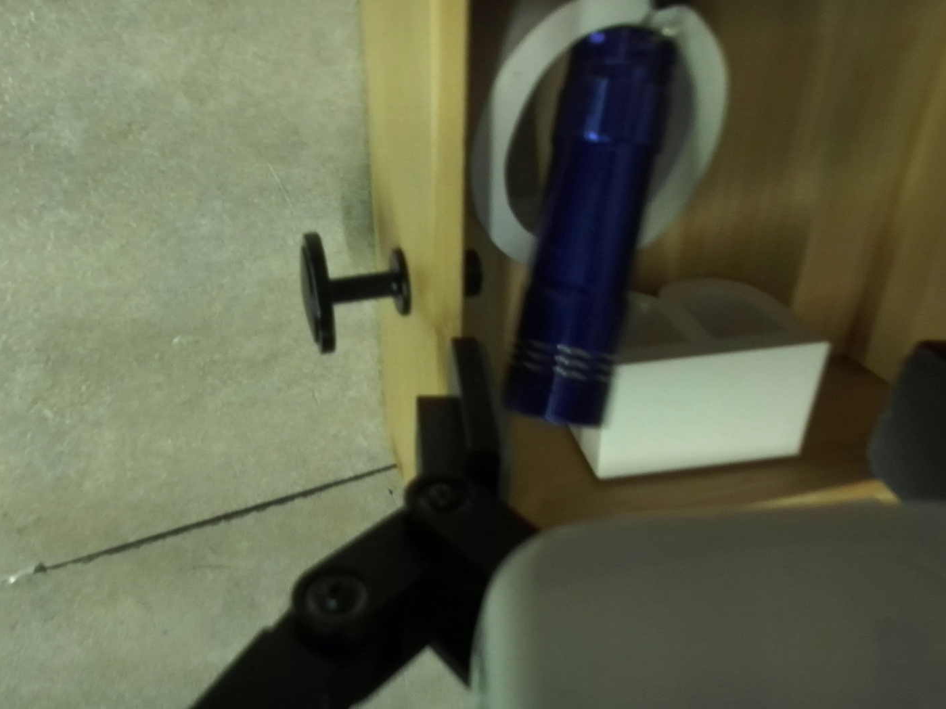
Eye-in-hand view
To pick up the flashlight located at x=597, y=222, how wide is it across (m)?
0.021
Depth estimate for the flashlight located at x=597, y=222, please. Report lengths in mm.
156
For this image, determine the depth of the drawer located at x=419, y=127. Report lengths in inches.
5.6
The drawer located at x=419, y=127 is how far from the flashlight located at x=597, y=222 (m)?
0.045
